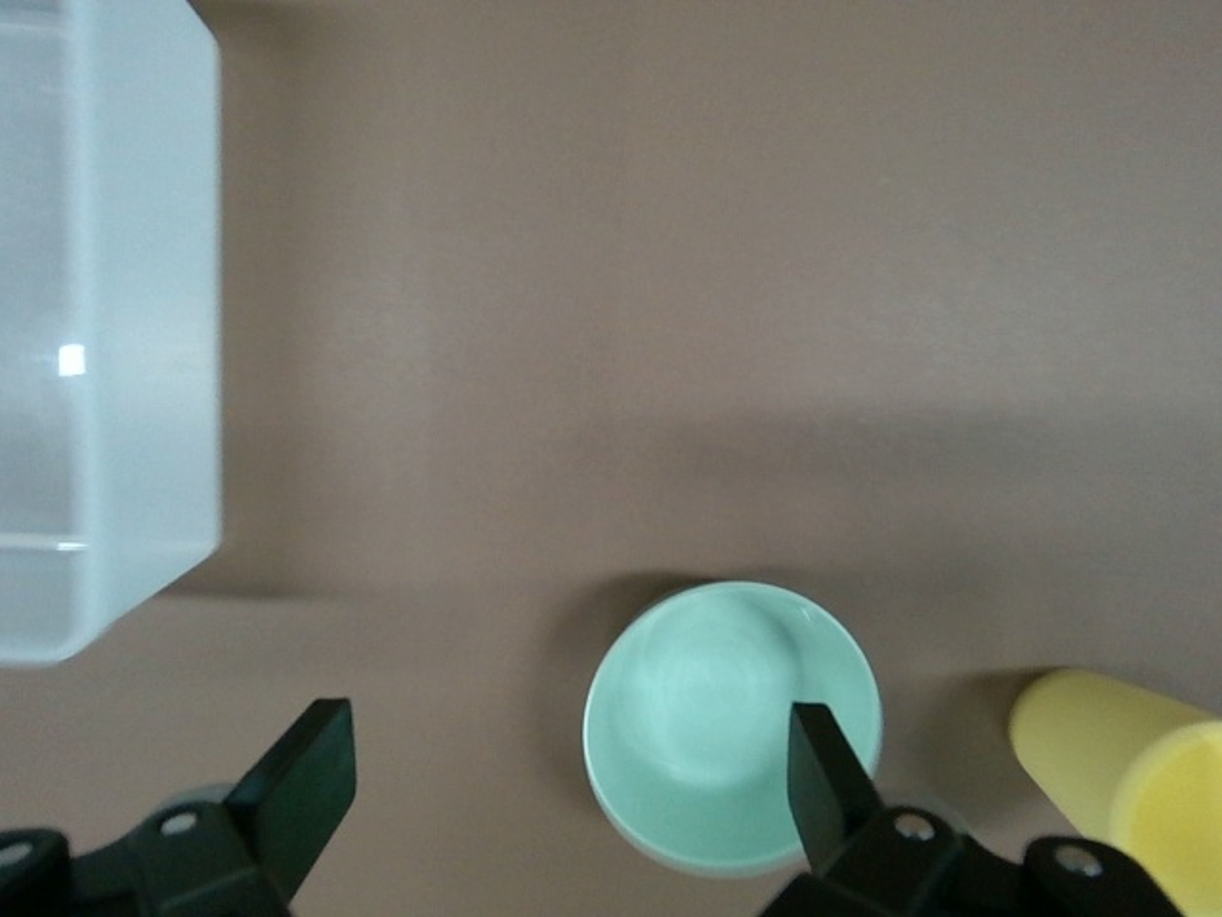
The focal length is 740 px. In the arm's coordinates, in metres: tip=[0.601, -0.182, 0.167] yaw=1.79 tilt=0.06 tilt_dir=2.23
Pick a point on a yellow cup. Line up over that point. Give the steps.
Yellow cup: pixel (1121, 755)
Spot straight below the gripper: (573, 584)
Error right in the image: about 0.203 m
Error up in the image: about -0.058 m
Image right, in the arm's axes = (cos(yaw), sin(yaw)) = (cos(1.79), sin(1.79)) = (-0.217, 0.976)
Image up, in the arm's axes = (-sin(yaw), cos(yaw)) = (-0.976, -0.217)
Move = error right * image right + error up * image up = 0.203 * (-0.217, 0.976) + (-0.058) * (-0.976, -0.217) = (0.013, 0.211) m
New position = tip + move = (0.601, -0.182) + (0.013, 0.211) = (0.614, 0.029) m
Distance to move = sqrt(0.013^2 + 0.211^2) = 0.211 m
Already lined up (within 0.02 m)? 0.211 >= 0.02, so no
